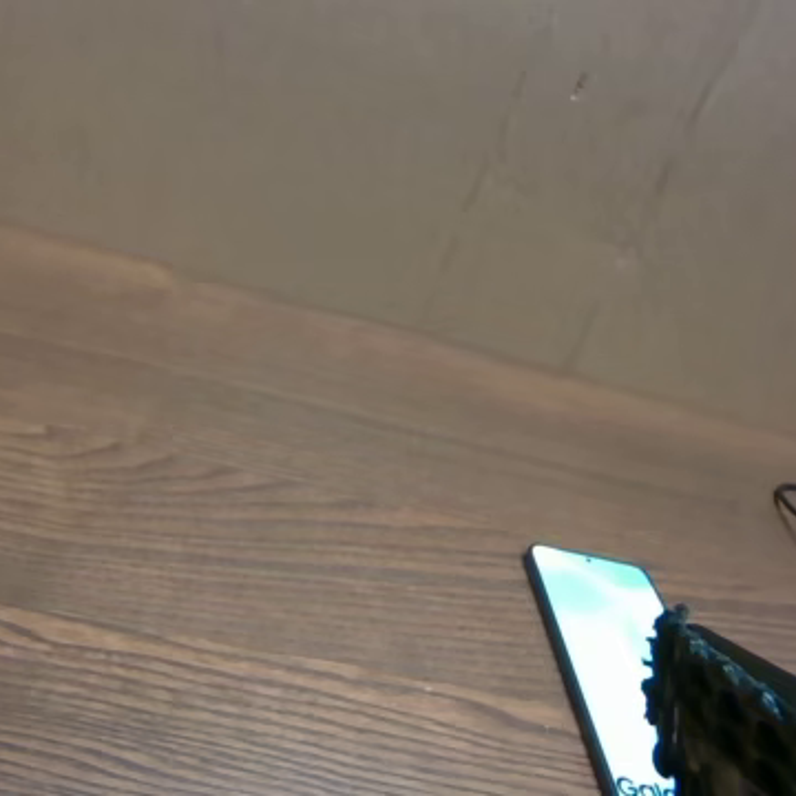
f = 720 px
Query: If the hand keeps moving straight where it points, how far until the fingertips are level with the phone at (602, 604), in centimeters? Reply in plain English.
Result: Projected onto the approach axis, the distance from the fingertips to the phone at (602, 604) comes to 22.3 centimeters.
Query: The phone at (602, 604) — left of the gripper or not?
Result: no
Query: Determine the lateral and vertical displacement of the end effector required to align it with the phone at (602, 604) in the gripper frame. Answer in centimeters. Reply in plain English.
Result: To center the phone at (602, 604) on the tool axis, the gripper moves 15.2 centimeters right and 19.3 centimeters down.
